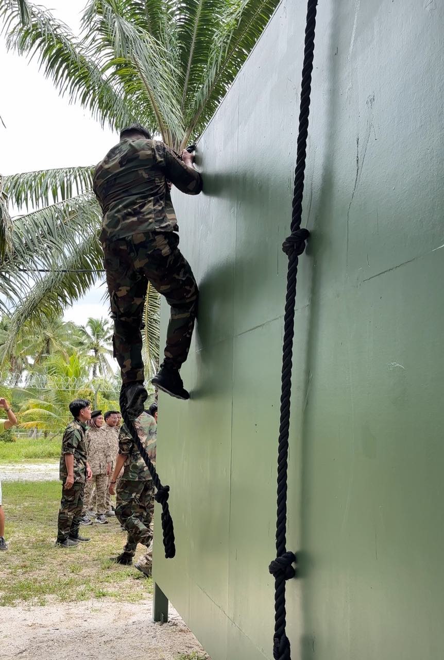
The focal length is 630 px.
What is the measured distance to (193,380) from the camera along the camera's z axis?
3.46m

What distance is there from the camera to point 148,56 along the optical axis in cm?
928

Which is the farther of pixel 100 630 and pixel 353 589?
pixel 100 630

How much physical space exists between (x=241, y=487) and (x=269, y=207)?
1.10 metres

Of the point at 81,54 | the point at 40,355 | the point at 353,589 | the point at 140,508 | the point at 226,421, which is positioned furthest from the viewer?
the point at 40,355

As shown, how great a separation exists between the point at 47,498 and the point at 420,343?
14261mm

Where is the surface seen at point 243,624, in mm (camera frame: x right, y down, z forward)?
(81, 1112, 2379)

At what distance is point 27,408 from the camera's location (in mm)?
33250

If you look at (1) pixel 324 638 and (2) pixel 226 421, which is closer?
(1) pixel 324 638

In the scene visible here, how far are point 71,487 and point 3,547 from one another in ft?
3.85

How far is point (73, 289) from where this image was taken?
13.8 m

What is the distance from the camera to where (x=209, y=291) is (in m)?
3.20

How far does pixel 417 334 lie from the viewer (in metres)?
1.33

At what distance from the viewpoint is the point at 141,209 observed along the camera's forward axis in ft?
9.82

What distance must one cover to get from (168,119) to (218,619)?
28.0 ft

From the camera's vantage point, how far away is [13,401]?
3541cm

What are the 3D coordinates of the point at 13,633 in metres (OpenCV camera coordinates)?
(-1.56, 2.27, 4.70)

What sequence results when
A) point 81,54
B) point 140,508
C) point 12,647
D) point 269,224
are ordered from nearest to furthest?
point 269,224
point 12,647
point 140,508
point 81,54

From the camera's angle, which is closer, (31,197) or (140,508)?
(140,508)

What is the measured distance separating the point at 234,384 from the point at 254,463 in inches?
17.2

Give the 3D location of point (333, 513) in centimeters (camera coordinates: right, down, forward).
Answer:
(29, 48, 166)

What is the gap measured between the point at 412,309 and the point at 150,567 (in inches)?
237

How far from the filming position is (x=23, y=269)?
1207 cm
